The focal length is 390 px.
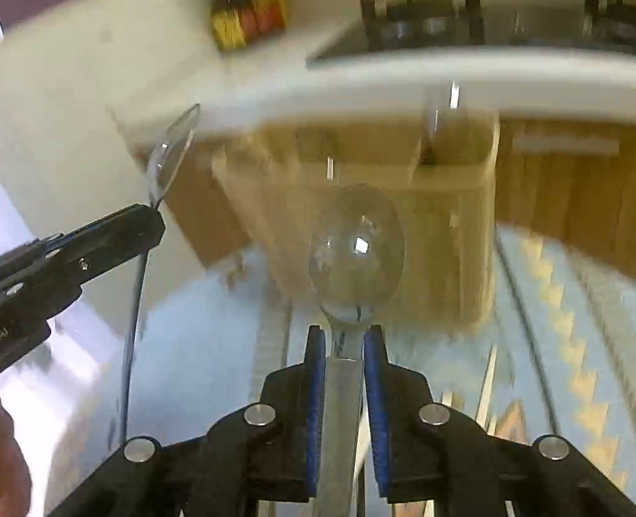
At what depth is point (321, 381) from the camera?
93 millimetres

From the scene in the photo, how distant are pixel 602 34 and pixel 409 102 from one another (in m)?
0.351

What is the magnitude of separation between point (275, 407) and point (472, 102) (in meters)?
0.414

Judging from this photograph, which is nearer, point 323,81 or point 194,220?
point 323,81

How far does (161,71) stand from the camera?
67.9cm

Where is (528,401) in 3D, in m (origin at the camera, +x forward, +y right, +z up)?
(0.223, 0.141, -0.098)

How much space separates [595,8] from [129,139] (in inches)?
34.45

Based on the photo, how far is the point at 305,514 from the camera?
217mm

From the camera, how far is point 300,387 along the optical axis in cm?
9.1

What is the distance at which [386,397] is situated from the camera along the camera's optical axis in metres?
0.087

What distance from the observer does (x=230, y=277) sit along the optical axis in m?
0.403

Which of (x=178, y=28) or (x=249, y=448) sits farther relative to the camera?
(x=178, y=28)

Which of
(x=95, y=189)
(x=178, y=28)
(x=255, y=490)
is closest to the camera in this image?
(x=255, y=490)

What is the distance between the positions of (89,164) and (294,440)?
2.114ft

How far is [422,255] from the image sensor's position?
0.765ft

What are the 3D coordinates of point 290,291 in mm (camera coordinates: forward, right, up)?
(346, -25, -29)

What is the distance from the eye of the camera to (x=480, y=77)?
365 millimetres

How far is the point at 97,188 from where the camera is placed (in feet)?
1.905

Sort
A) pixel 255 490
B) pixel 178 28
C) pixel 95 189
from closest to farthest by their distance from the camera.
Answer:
pixel 255 490, pixel 95 189, pixel 178 28

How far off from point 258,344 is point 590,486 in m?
0.299

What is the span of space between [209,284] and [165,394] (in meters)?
0.130

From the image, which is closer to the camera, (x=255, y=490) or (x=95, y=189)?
(x=255, y=490)

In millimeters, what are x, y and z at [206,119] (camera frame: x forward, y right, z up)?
(536, -168, 203)
